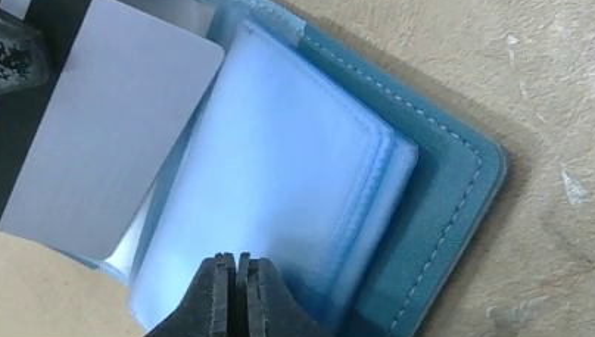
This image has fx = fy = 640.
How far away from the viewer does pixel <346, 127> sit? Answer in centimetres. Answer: Close to 13.4 cm.
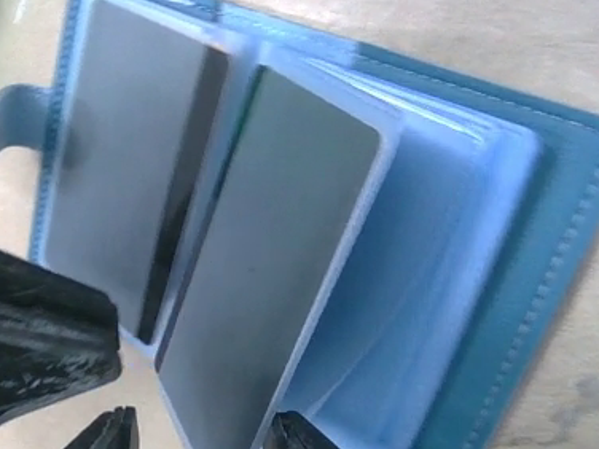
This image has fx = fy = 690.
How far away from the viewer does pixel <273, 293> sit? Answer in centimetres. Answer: Close to 14.8 cm.
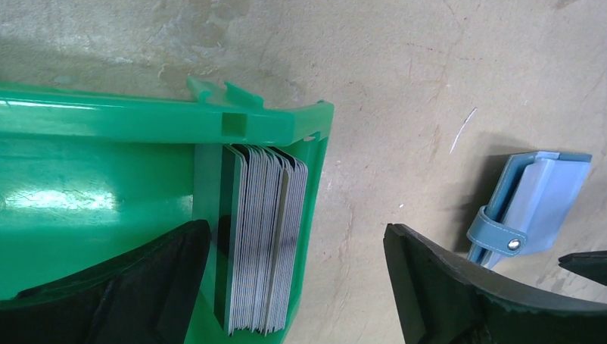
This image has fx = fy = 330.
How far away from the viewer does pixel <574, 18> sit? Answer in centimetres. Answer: Close to 23.5 cm.
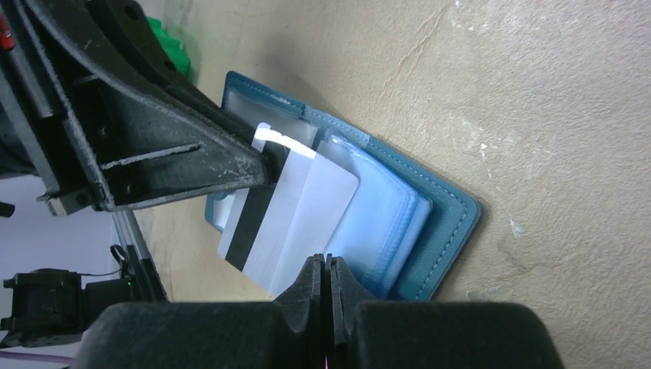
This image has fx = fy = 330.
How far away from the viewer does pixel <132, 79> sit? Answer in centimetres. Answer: Close to 14.6 cm.
